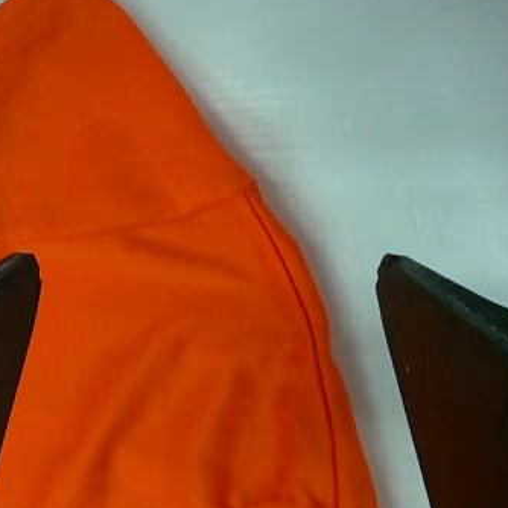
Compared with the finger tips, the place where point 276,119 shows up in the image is higher.
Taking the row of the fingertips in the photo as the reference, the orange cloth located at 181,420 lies below it.
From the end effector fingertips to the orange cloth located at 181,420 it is 129mm.
